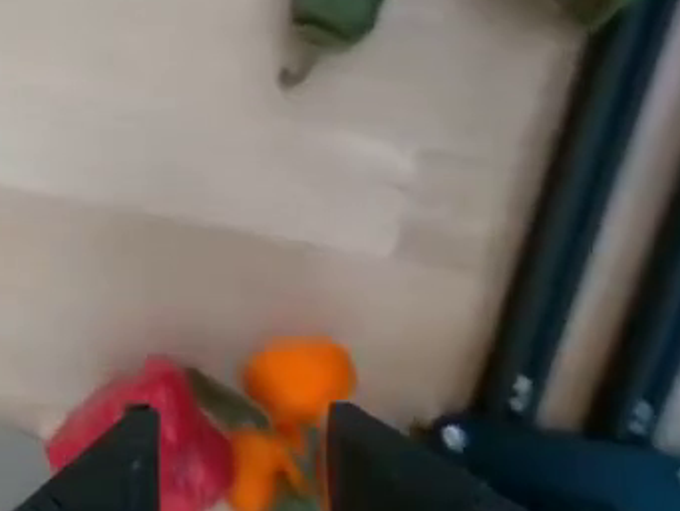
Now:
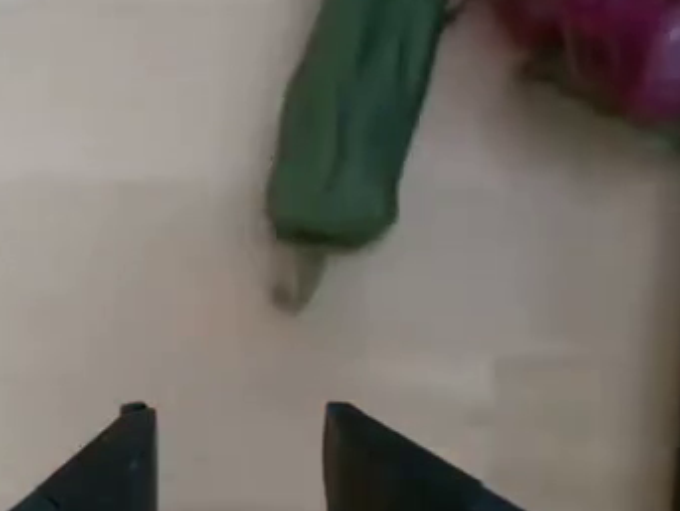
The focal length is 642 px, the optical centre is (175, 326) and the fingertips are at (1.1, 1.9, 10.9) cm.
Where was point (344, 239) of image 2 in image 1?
[340, 32]
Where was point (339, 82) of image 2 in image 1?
out of view
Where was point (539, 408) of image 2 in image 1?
[442, 188]
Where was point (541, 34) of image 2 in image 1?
out of view
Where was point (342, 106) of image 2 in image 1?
out of view
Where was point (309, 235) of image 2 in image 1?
[318, 23]
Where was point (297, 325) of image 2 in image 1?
[291, 101]
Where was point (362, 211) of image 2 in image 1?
[354, 15]
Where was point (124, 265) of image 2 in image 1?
[179, 34]
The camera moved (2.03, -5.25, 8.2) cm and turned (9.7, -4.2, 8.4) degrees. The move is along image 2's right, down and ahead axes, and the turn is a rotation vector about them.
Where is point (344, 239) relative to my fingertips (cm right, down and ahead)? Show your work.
Same point in image 1: (340, 32)
Lens distortion: small
Without the rotation = (340, 32) rotated by (-9.7, 4.2, -8.4) degrees = (344, 128)
Disparity in y = 128 − 239 = -111 px
Pixels from centre = 128 − 326 = -198 px
Depth = (focal length × move down − pixels from centre × move ahead) / disparity = (642 × (-5.25) − (-198) × 8.2) / (-111) = (-3370.5 − (-1623.6)) / (-111) = -1746.9 / (-111) = 15.7 cm
Right of the camera = (x − centre x) × depth / focal length = (344 − 175) × 15.7 / 642 = 4.1 cm
Down from the camera = (y − centre y) × depth / focal length = (239 − 326) × 15.7 / 642 = -2.1 cm
Offset = (right, down, depth) − fingertips = (4.1, -2.1, 15.7) − (1.1, 1.9, 10.9) = (3.0, -4.0, 4.8) cm
Between the fingers? no
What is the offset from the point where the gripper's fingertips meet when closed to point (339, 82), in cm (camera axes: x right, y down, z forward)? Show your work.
Same point in image 1: out of view, so can't triangulate
Estimated depth ≈ 15.0 cm
Right of the camera = (x − centre x) × depth / focal length = (339 − 175) × 15.0 / 642 = 3.8 cm
Down from the camera = (y − centre y) × depth / focal length = (82 − 326) × 15.0 / 642 = -5.7 cm
Offset = (right, down, depth) − fingertips = (3.8, -5.7, 15.0) − (1.1, 1.9, 10.9) = (2.7, -7.6, 4.1) cm
Between the fingers? no
